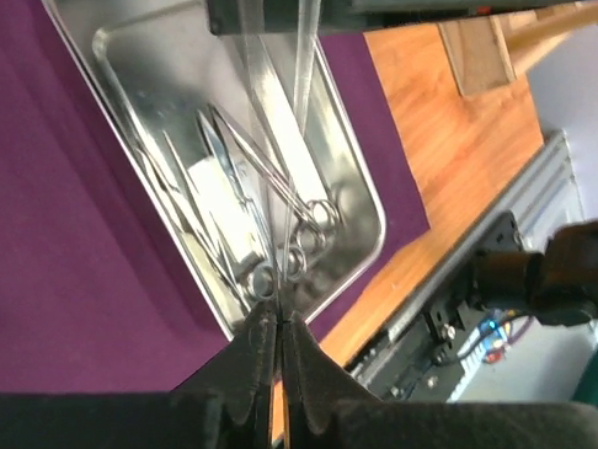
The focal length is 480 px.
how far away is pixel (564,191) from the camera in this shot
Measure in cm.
70.7cm.
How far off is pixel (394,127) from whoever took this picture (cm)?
44.3cm.
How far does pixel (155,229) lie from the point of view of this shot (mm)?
286mm.
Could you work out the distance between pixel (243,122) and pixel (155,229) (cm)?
9.9cm.
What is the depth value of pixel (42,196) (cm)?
24.6cm.
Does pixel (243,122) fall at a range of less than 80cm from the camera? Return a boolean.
True
